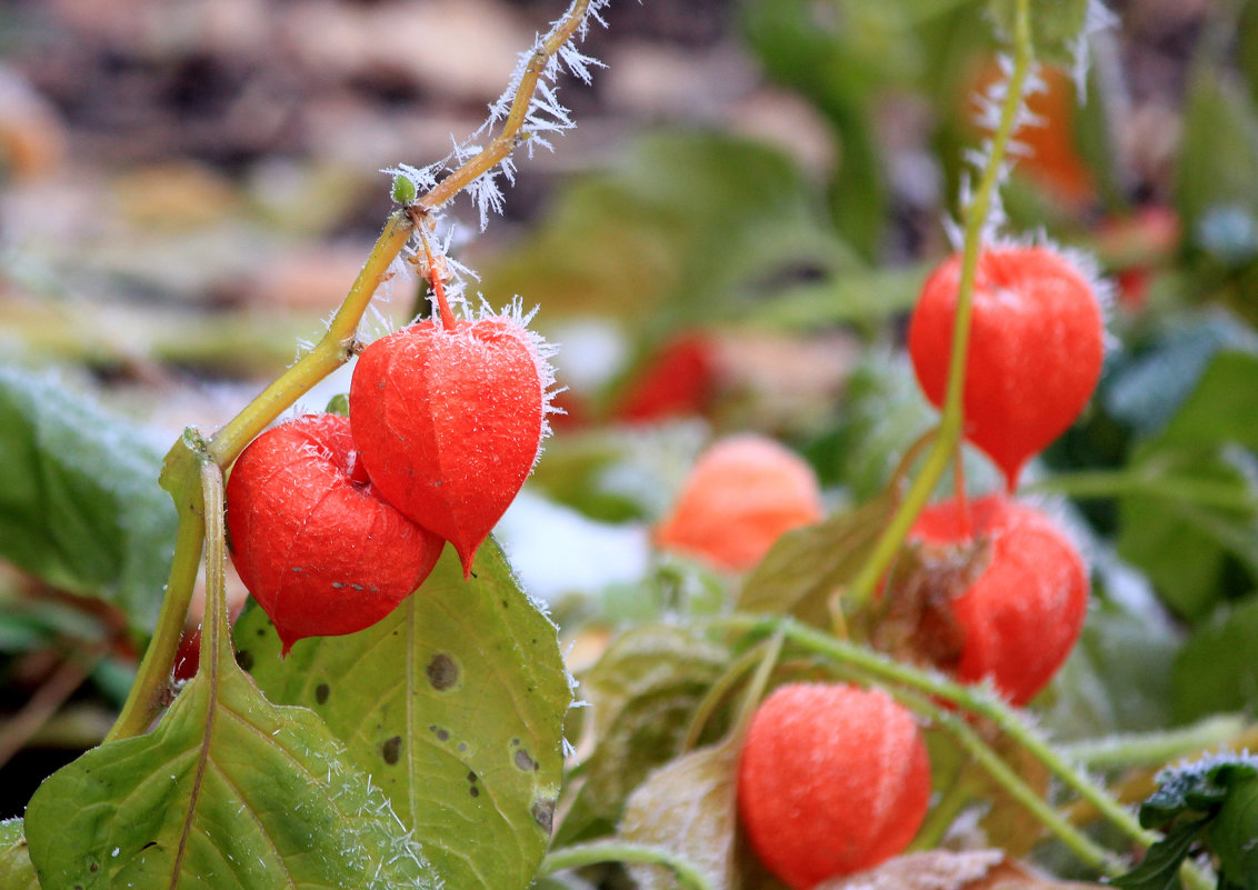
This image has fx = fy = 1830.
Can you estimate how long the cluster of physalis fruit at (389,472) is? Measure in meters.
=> Roughly 0.076 m
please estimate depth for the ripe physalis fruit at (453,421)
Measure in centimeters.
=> Roughly 36.2 cm
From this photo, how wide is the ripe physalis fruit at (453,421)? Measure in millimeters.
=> Roughly 39 mm
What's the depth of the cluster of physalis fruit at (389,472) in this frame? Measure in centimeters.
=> Roughly 36.4 cm
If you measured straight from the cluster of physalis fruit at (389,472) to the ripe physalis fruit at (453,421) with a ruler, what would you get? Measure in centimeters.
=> Roughly 1.7 cm
